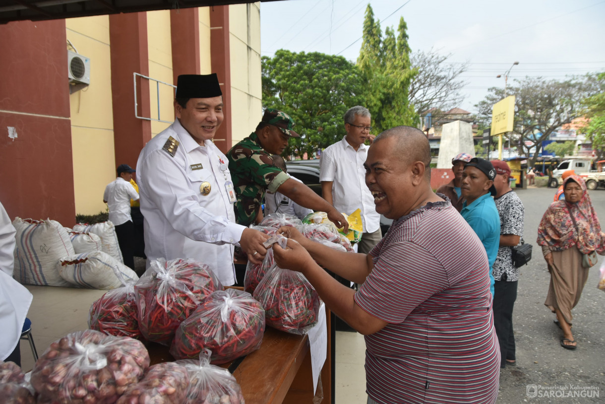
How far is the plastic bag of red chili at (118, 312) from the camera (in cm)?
145.8
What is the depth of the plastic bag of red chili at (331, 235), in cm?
232.4
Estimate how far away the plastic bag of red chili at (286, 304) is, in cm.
166.6
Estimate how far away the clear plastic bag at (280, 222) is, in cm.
257.8
